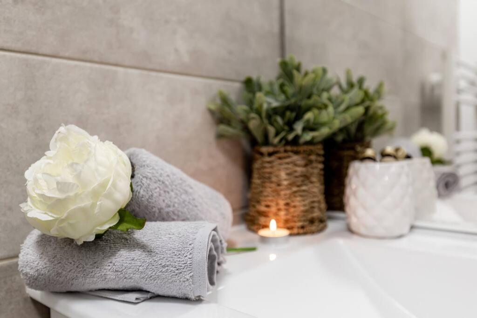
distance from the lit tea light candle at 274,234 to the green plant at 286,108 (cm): 16.7
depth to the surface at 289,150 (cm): 71.4
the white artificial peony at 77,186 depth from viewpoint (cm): 48.4
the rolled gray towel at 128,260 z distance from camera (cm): 51.0
